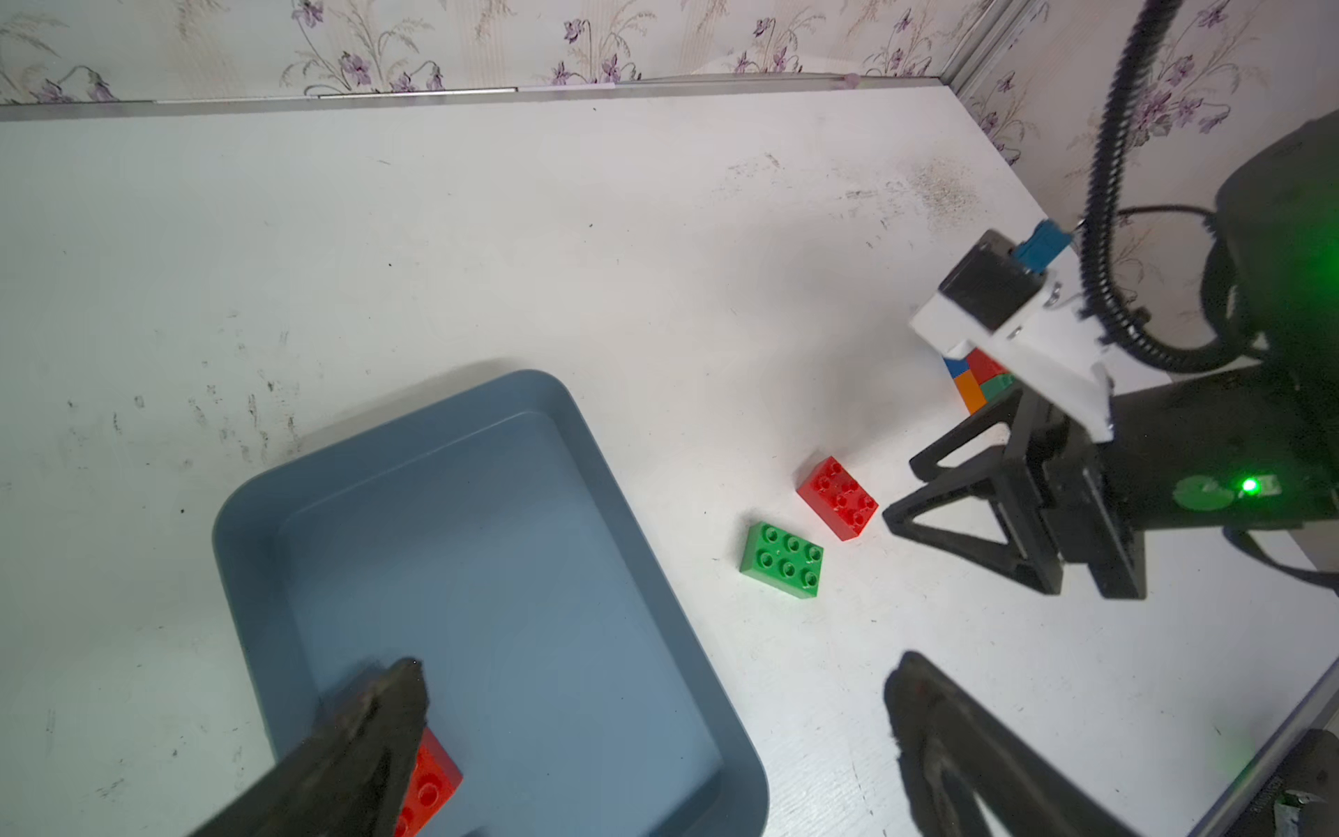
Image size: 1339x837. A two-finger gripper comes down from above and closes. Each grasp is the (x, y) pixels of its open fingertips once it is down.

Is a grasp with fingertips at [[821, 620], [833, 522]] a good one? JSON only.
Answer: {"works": false, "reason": "misses"}

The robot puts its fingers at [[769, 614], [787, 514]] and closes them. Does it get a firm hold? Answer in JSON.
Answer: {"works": true}

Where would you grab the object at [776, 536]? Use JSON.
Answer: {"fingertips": [[769, 603], [786, 523]]}

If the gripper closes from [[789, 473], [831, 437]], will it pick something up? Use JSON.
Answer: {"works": false, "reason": "slips"}

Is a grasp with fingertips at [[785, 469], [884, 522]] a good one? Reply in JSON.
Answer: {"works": true}

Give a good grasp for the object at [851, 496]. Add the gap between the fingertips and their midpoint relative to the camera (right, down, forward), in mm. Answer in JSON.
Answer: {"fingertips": [[806, 529], [857, 472]], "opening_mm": 67, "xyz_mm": [128, 62, 352]}

